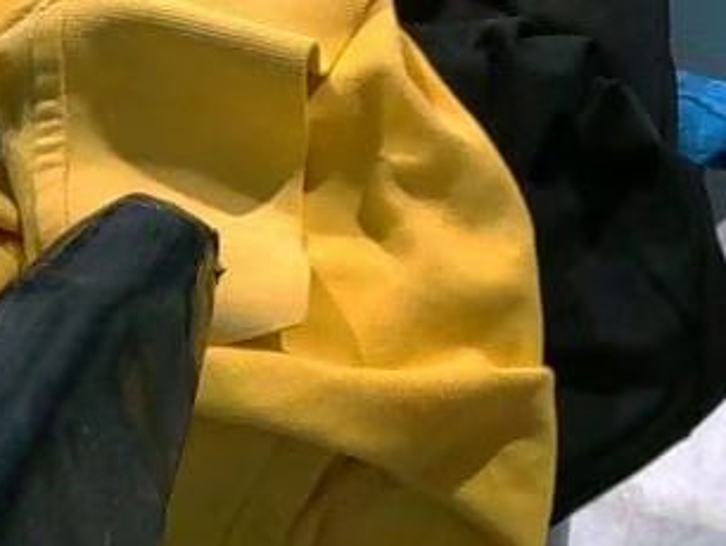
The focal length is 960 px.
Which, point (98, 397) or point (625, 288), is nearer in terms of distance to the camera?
point (98, 397)

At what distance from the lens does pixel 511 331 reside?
259 millimetres

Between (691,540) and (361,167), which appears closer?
(361,167)

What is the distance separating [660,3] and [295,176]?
156 millimetres

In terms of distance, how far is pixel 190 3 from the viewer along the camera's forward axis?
25.4cm

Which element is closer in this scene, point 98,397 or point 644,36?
point 98,397

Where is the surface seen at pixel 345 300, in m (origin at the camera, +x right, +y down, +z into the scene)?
(-0.004, 0.007, 0.257)

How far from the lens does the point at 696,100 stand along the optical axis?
1.053 feet

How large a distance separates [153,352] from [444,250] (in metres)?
0.18

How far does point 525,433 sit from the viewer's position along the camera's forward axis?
25.7 centimetres

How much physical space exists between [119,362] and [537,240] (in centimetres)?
23.3

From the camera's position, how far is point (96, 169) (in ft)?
0.83

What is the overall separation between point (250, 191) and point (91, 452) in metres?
0.20

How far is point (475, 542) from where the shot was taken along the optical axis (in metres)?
0.27

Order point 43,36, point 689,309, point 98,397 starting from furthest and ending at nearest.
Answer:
point 689,309 > point 43,36 > point 98,397

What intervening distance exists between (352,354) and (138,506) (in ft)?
0.56

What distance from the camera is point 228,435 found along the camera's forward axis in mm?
241

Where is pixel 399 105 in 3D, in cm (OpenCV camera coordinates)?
(1.0, -4.6, 26.2)

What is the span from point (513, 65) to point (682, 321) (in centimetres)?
9.4

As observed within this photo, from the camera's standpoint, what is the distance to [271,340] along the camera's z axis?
25.2 cm

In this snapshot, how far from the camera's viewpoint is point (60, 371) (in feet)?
0.23

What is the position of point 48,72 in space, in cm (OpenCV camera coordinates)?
(-7.8, -5.1, 24.8)

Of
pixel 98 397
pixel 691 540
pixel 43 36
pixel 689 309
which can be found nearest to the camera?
pixel 98 397
